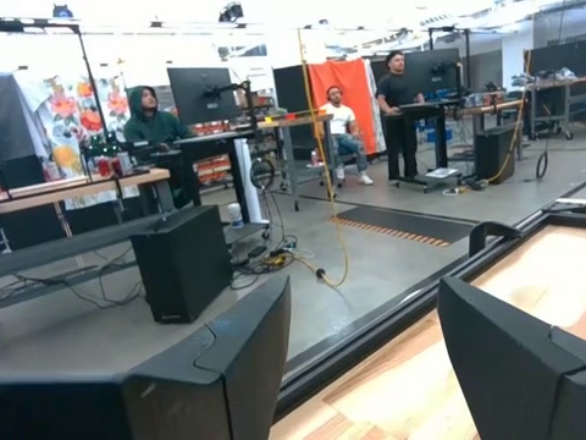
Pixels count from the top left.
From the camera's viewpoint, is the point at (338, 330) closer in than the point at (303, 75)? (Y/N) Y
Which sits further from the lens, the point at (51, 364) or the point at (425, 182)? point at (425, 182)
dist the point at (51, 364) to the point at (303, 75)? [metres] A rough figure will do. 3.8
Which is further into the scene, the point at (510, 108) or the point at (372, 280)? point at (510, 108)
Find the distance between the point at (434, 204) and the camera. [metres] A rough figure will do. 3.7
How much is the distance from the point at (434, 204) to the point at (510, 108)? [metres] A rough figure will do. 1.2
